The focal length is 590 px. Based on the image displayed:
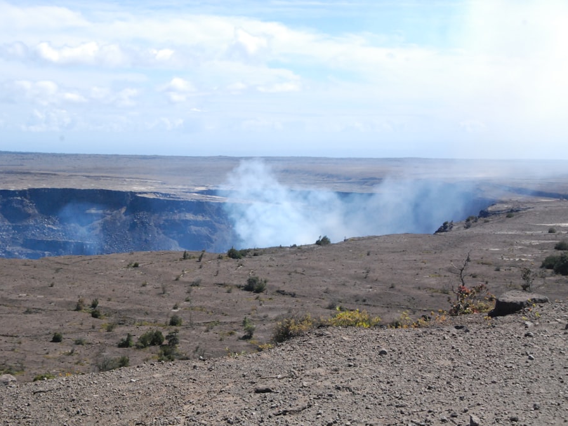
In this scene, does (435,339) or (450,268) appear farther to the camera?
(450,268)

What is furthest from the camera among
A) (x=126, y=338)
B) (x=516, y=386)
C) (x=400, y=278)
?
(x=400, y=278)

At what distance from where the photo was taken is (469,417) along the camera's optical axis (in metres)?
6.84

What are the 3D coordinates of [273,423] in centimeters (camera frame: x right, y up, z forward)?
(-12, -249, 705)

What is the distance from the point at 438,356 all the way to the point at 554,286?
64.0 ft

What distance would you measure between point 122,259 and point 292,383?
121ft

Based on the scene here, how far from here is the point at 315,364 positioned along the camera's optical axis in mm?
9189

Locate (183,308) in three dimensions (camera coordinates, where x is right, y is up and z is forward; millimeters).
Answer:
(-4685, -4448, 27671)

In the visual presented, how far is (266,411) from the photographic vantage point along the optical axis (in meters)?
7.42

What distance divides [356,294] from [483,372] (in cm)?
2177

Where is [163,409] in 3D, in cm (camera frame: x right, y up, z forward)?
(-160, -261, 785)

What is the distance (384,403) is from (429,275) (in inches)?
1092

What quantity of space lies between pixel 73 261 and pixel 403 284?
2407 cm

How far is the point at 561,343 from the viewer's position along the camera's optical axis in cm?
949

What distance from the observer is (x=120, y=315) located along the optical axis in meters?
26.2

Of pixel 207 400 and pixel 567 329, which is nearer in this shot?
pixel 207 400

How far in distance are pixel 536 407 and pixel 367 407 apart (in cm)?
198

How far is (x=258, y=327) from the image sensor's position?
22.9 m

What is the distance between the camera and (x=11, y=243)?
249 ft

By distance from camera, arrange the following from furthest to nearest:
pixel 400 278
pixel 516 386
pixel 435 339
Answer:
pixel 400 278 → pixel 435 339 → pixel 516 386

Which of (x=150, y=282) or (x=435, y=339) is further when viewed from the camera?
(x=150, y=282)

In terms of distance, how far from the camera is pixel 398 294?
97.4 ft

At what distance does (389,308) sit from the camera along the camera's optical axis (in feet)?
88.2
